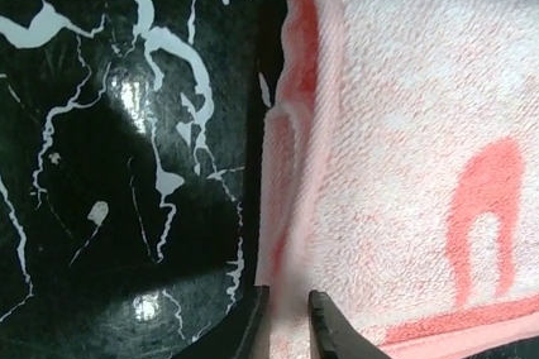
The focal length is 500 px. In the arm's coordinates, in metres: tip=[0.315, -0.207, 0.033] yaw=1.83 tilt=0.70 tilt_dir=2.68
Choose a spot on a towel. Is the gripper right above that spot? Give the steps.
Towel: at (458, 120)
Spot straight below the gripper: (284, 298)
Offset right in the picture: about 0.058 m
Offset up in the picture: about 0.051 m
Picture right, in the arm's axes = (cos(yaw), sin(yaw)) = (cos(1.83), sin(1.83)) = (-0.256, 0.967)
Picture up, in the arm's axes = (-sin(yaw), cos(yaw)) = (-0.967, -0.256)
Move = offset right * picture right + offset up * picture up = 0.058 * (-0.256, 0.967) + 0.051 * (-0.967, -0.256) = (-0.064, 0.043) m
New position = tip + move = (0.315, -0.207) + (-0.064, 0.043) = (0.251, -0.164) m
Distance to move = sqrt((-0.064)^2 + 0.043^2) = 0.077 m
Lined up (within 0.02 m)? 0.077 >= 0.02, so no
